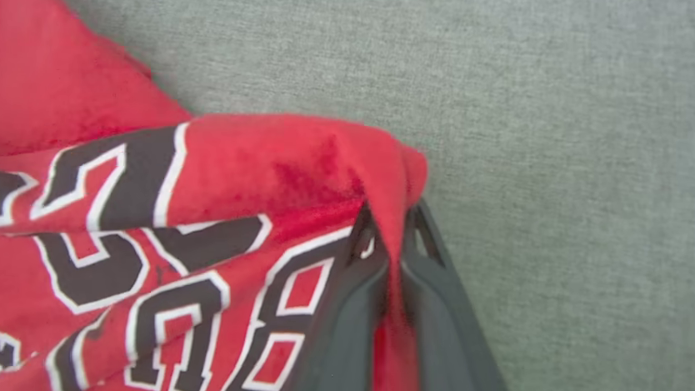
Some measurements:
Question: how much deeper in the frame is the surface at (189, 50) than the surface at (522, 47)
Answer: 2.3 cm

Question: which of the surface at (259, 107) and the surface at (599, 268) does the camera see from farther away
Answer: the surface at (259, 107)

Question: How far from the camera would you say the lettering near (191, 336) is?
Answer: 13.9 cm

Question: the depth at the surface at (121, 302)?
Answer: 14.2 cm

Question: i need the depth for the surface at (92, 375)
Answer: 13.7 cm

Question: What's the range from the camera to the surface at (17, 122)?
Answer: 15.6 cm

